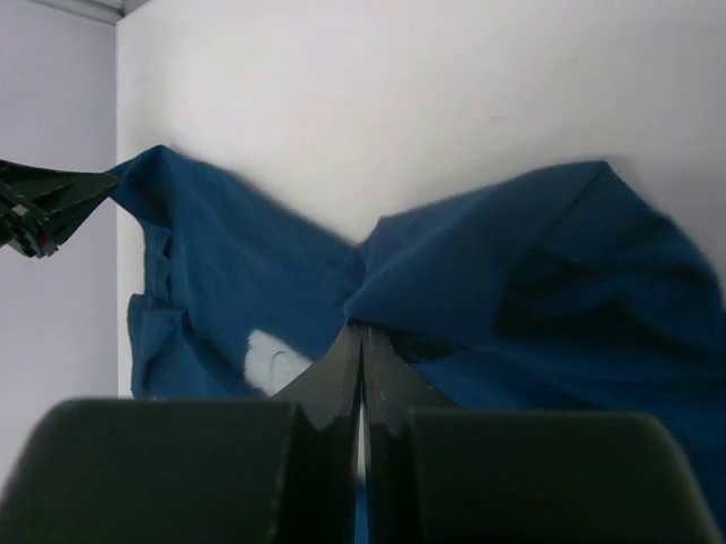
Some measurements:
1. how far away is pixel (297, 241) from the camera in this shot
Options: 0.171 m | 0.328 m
0.328 m
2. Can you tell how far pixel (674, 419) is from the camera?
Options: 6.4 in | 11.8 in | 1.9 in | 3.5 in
6.4 in
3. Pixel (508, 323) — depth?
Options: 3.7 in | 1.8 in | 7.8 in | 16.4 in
7.8 in
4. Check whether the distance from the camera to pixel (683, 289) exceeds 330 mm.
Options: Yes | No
No
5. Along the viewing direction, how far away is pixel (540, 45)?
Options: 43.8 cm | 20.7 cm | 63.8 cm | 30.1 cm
20.7 cm
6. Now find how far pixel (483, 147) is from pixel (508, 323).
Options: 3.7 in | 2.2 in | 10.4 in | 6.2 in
3.7 in
